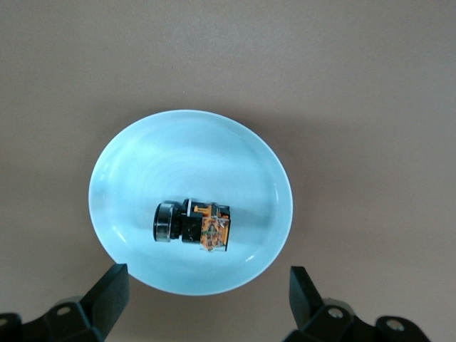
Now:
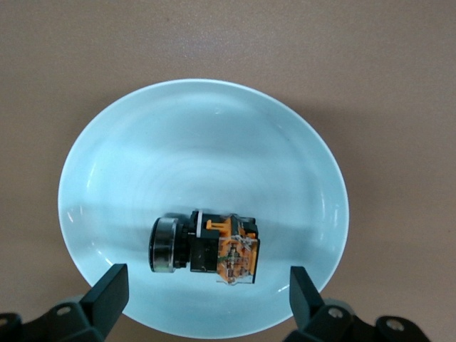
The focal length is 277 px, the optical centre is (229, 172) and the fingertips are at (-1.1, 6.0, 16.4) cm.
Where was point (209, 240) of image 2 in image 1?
[195, 218]
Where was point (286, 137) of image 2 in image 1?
[251, 149]
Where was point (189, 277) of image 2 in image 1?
[181, 246]
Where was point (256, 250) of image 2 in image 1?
[228, 227]
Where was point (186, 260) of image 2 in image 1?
[179, 232]
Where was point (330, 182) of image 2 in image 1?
[280, 181]
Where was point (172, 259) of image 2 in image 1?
[169, 232]
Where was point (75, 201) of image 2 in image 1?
[100, 190]
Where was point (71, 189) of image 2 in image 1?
[98, 182]
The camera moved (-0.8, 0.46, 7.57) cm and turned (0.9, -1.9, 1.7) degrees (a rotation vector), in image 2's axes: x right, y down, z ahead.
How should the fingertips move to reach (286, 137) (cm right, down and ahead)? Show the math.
Match in image 1: (251, 149)
Lens distortion: small
Without the rotation = (251, 149) rotated by (-0.9, 1.9, -1.7) degrees = (260, 153)
Shift in x = 260 − 286 = -26 px
Pixels from centre = 260 − 229 = 31 px
Depth = (focal length × move right − pixels from centre × move ahead) ÷ shift = (277 × (-0.8) − 31 × 7.57) ÷ (-26) = (-221.6 − 234.67) ÷ (-26) = -456.27 ÷ (-26) = 17.5 cm
Right of the camera = (x − centre x) × depth ÷ focal length = (286 − 229) × 17.5 ÷ 277 = 3.6 cm
Down from the camera = (y − centre y) × depth ÷ focal length = (137 − 172) × 17.5 ÷ 277 = -2.2 cm
From the fingertips = (right, down, depth) − fingertips = (3.6, -2.2, 17.5) − (-1.1, 6.0, 16.4) = (4.7, -8.2, 1.1) cm
Would closing now pinch that exact spot? no
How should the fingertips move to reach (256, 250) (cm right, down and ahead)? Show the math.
Match in image 1: (228, 227)
Lens distortion: small
Without the rotation = (228, 227) rotated by (-0.9, 1.9, -1.7) degrees = (239, 231)
Shift in y = 231 − 250 = -19 px
Pixels from centre = 231 − 172 = 59 px
Depth = (focal length × move down − pixels from centre × move ahead) ÷ shift = (277 × 0.46 − 59 × 7.57) ÷ (-19) = (127.42 − 446.63) ÷ (-19) = -319.21 ÷ (-19) = 16.8 cm
Right of the camera = (x − centre x) × depth ÷ focal length = (256 − 229) × 16.8 ÷ 277 = 1.6 cm
Down from the camera = (y − centre y) × depth ÷ focal length = (250 − 172) × 16.8 ÷ 277 = 4.7 cm
From the fingertips = (right, down, depth) − fingertips = (1.6, 4.7, 16.8) − (-1.1, 6.0, 16.4) = (2.7, -1.3, 0.4) cm
Would closing now pinch that exact spot? maybe
